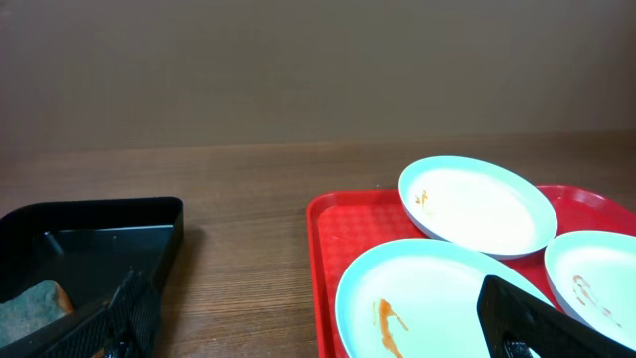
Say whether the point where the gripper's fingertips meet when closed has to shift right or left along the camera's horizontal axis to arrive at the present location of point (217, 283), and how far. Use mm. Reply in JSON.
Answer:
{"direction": "left", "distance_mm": 99}

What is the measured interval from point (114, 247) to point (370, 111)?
46.0 cm

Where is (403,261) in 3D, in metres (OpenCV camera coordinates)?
(0.088, 0.083, 0.330)

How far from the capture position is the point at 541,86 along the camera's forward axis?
628 millimetres

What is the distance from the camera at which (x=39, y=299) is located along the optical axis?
0.836ft

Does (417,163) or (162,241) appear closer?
(162,241)

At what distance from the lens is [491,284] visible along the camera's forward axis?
8.9 cm

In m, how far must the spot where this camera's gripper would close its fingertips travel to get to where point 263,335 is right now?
0.206

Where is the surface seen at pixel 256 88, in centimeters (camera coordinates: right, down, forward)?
(-10.7, -16.1, 56.2)

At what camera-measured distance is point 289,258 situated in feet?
1.154

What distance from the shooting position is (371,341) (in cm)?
26.2

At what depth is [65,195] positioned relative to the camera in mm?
449

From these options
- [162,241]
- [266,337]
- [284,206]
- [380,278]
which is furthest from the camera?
[284,206]

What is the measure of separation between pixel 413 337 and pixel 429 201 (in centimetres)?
19.5

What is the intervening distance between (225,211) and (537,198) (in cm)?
40.1

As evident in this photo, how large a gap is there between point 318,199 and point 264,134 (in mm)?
239

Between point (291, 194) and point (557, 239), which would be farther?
point (291, 194)

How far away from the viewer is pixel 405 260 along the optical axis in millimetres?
331

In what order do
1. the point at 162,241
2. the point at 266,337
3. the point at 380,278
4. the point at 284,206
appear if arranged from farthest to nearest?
1. the point at 284,206
2. the point at 162,241
3. the point at 380,278
4. the point at 266,337

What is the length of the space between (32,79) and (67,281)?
0.389 metres

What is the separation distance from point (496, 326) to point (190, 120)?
0.582m

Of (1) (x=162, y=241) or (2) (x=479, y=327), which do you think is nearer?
(2) (x=479, y=327)

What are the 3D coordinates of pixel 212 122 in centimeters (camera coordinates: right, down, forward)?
(-19.2, -10.4, 58.4)

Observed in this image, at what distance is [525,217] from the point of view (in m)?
0.395

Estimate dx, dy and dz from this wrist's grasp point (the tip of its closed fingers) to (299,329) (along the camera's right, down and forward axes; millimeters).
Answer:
(-15, 94, 181)

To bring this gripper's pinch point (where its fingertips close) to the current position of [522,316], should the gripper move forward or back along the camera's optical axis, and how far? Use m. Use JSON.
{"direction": "back", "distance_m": 0.021}

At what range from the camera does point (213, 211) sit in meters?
0.425
